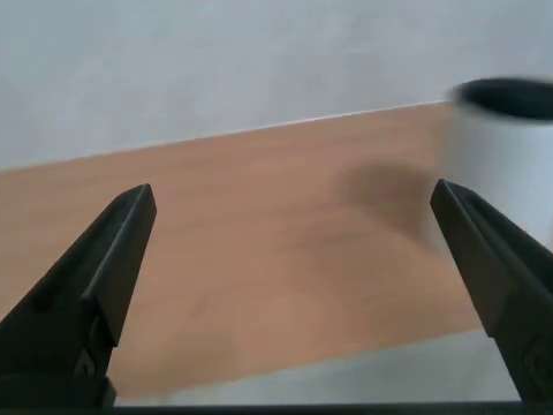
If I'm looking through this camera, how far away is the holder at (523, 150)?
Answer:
13.3 inches
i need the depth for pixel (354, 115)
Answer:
33.6 inches
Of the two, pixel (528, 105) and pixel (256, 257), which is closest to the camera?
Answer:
pixel (528, 105)
